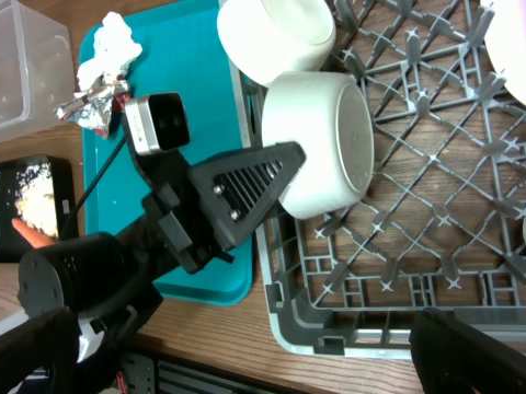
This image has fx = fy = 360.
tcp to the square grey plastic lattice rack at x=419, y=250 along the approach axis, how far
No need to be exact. Measured along the approach axis, the fingertips are short of the square grey plastic lattice rack by 24 centimeters.
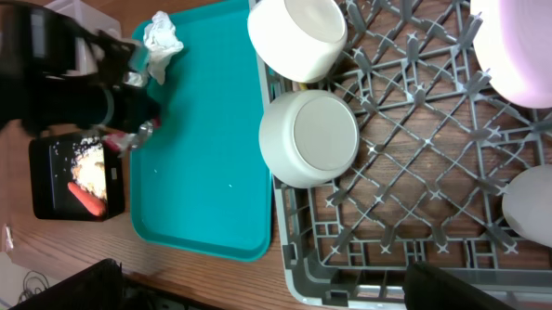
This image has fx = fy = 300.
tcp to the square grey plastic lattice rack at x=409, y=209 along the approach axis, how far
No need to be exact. Measured along the approach axis, the fingertips are short of the square grey plastic lattice rack by 25 centimeters.
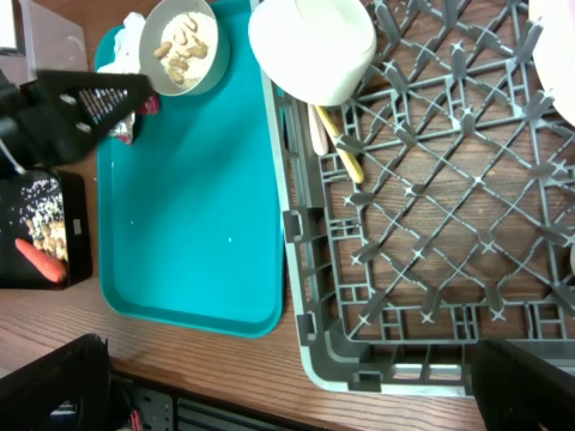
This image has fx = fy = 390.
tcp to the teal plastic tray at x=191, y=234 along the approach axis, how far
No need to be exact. Measured along the approach axis, the fingertips are short of the teal plastic tray by 39 centimeters.
